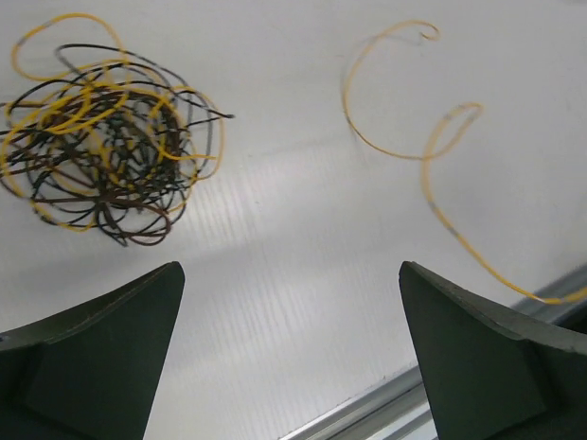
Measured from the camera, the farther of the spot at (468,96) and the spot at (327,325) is the spot at (468,96).
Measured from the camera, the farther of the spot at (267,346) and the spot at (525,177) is the spot at (525,177).
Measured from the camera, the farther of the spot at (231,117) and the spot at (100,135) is the spot at (231,117).
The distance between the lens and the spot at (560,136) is 0.41 m.
